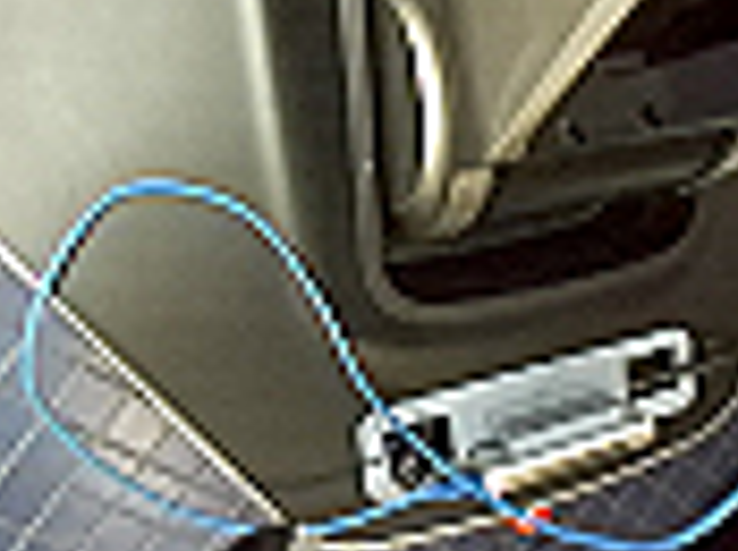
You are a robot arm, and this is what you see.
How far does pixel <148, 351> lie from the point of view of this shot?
35 centimetres.
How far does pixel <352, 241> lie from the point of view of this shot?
36 centimetres.
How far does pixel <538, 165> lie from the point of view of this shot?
32 centimetres.
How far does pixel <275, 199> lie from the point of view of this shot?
36 centimetres.
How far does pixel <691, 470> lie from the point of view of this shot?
95 centimetres.
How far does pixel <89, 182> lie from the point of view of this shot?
33 centimetres.
